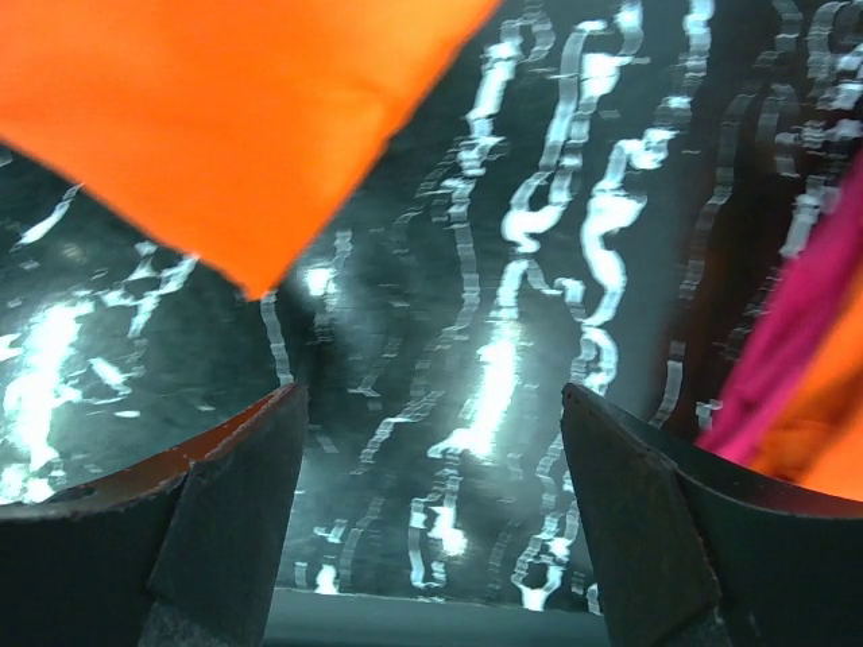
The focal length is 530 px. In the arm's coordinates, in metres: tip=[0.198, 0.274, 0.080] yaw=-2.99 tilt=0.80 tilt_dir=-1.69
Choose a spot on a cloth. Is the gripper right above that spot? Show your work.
Cloth: pixel (807, 299)
Spot straight below the gripper: (385, 358)
Offset right in the picture ≈ 0.217 m
Offset up in the picture ≈ 0.021 m
Picture right, in the arm's axes = (cos(yaw), sin(yaw)) = (cos(-2.99), sin(-2.99)) = (-0.989, -0.151)
Picture up, in the arm's axes = (-sin(yaw), cos(yaw)) = (0.151, -0.989)
Move = offset right * picture right + offset up * picture up = 0.217 * (-0.989, -0.151) + 0.021 * (0.151, -0.989) = (-0.211, -0.054) m
New position = tip + move = (0.198, 0.274) + (-0.211, -0.054) = (-0.013, 0.220) m
Length of the move = sqrt((-0.211)^2 + (-0.054)^2) = 0.218 m
Lined up (within 0.02 m)? 0.218 >= 0.02, so no
